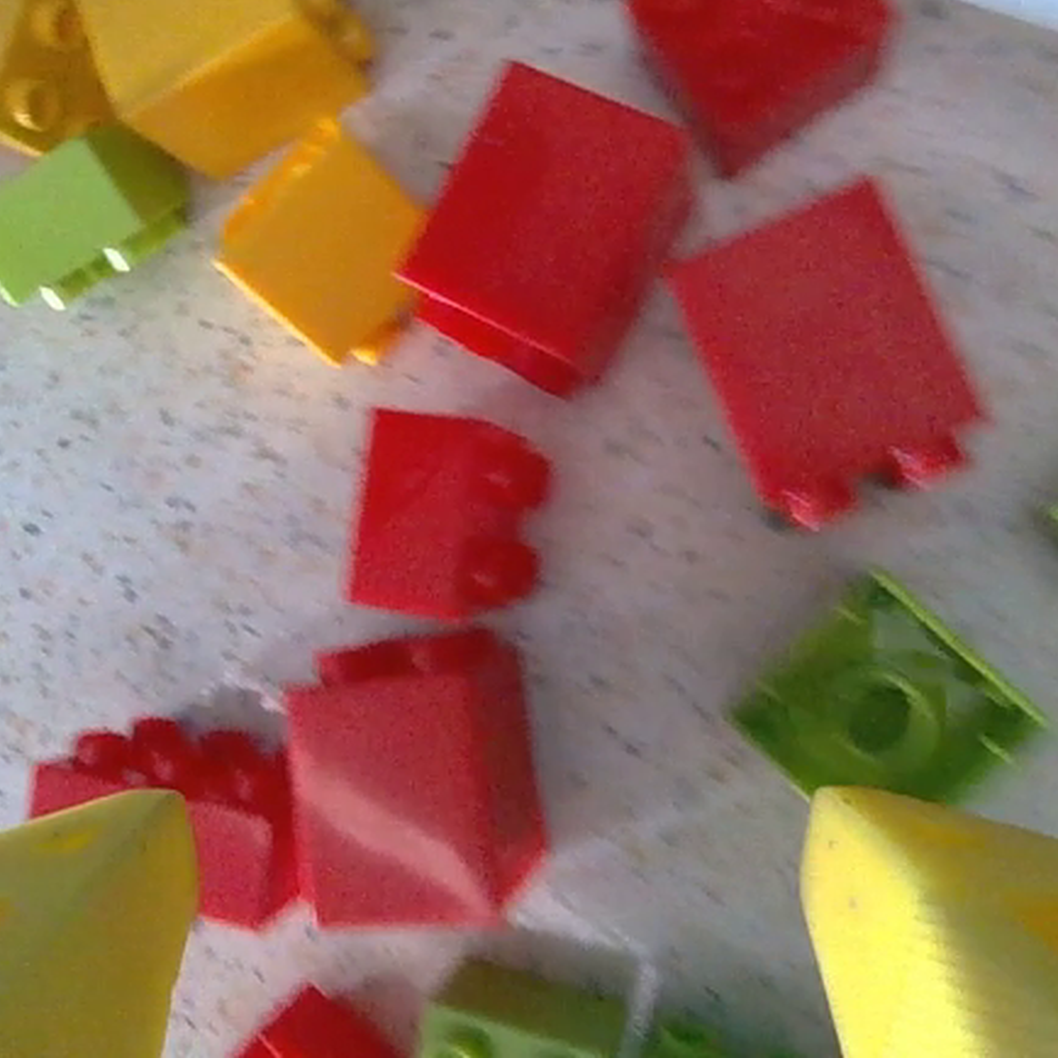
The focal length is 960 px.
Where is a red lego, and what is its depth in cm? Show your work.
Position in the image: (827, 352)
Edges: (726, 408), (937, 313)
Size in the image = √((937 - 726)² + (408 - 313)²) = 231 px
Physical size ≈ 3.0 cm
Depth = focal length × physical size / size in the image = 960 × 3.0 / 231 = 12.5 cm
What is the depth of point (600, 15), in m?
0.177
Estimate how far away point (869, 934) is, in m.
0.078
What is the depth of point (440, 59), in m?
0.186
